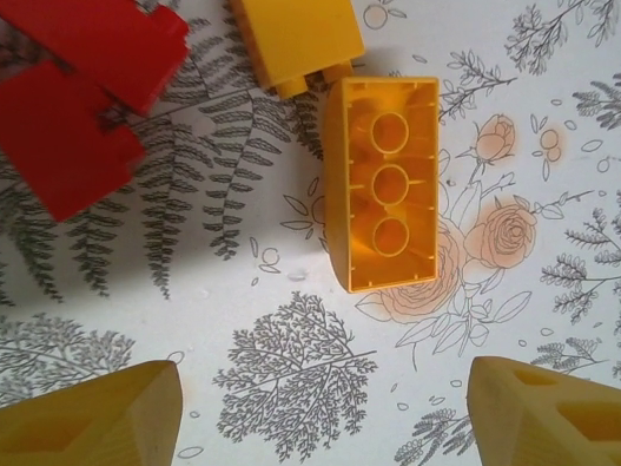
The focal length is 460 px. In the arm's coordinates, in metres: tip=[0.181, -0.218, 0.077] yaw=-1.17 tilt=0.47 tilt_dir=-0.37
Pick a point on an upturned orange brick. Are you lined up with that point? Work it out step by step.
Upturned orange brick: at (389, 179)
Going straight down, the gripper lands at: (259, 291)
Gap right in the picture ≈ 0.038 m
Gap up in the picture ≈ 0.037 m
Picture right, in the arm's axes = (cos(yaw), sin(yaw)) = (cos(-1.17), sin(-1.17)) = (0.390, -0.921)
Picture up, in the arm's axes = (-sin(yaw), cos(yaw)) = (0.921, 0.390)
Move = gap right × picture right + gap up × picture up = 0.038 × (0.390, -0.921) + 0.037 × (0.921, 0.390) = (0.049, -0.021) m
Target = tip + move = (0.181, -0.218) + (0.049, -0.021) = (0.230, -0.239) m
Length of the move = √(0.049² + (-0.021)²) = 0.053 m
Lined up (within 0.02 m)? 0.053 ≥ 0.02, so no
